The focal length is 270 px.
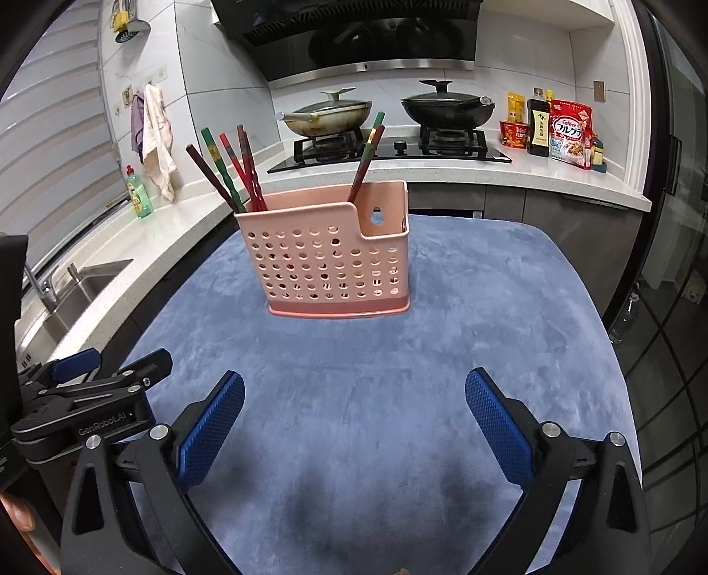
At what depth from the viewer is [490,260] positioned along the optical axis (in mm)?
394

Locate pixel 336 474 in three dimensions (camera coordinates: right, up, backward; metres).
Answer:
(-0.017, -0.149, -0.197)

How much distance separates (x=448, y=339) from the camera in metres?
0.291

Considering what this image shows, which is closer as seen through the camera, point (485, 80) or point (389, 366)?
point (389, 366)

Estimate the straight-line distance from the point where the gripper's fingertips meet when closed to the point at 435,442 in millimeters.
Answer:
137

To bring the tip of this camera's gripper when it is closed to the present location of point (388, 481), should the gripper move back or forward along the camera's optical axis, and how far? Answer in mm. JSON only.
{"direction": "forward", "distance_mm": 58}

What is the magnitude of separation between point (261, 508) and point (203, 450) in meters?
0.165

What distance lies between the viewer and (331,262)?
0.291 metres

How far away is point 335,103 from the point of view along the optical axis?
0.754 meters

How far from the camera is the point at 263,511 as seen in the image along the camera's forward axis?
0.557 ft

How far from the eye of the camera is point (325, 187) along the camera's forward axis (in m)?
0.298

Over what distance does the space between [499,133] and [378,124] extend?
1065 millimetres

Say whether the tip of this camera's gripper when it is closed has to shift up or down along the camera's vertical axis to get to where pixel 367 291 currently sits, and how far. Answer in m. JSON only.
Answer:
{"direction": "up", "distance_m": 0.043}

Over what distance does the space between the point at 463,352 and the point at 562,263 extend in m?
0.271

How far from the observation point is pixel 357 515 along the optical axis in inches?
6.56

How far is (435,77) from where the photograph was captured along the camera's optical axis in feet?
2.784

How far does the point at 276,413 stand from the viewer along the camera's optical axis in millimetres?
246

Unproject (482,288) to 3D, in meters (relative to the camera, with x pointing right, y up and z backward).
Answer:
(0.173, 0.012, -0.348)

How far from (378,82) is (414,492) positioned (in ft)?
4.298

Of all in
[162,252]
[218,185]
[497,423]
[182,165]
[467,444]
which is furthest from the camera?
[182,165]

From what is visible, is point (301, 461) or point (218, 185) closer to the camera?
point (301, 461)

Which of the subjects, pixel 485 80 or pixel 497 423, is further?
pixel 485 80

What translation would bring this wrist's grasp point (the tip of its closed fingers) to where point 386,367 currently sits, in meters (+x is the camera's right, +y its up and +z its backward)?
(0.031, -0.036, -0.147)

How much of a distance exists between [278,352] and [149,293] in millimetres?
350

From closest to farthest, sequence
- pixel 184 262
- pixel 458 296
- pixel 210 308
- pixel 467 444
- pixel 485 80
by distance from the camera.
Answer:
1. pixel 467 444
2. pixel 458 296
3. pixel 210 308
4. pixel 184 262
5. pixel 485 80

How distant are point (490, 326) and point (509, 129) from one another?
0.955 meters

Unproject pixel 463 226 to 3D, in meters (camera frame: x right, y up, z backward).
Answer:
(0.203, 0.135, -0.483)
